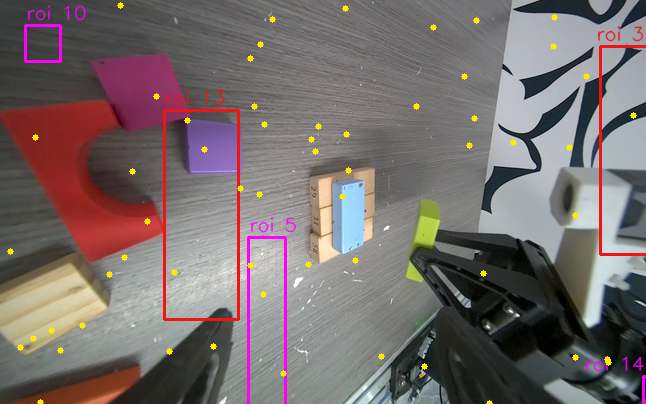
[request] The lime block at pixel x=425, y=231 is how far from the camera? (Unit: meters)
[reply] 0.176 meters
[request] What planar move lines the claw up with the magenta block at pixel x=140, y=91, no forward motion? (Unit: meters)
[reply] 0.092 meters left, then 0.080 meters up
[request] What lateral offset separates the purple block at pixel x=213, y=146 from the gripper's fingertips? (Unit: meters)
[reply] 0.069 meters left
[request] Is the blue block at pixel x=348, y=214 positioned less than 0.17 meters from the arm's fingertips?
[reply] yes
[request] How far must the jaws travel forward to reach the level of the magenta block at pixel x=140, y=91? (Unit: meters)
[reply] 0.058 meters
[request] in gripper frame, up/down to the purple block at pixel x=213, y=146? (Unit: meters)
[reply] 0.050 meters up
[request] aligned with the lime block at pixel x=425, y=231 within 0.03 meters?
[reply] no
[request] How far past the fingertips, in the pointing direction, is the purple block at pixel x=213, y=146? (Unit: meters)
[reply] 0.071 meters
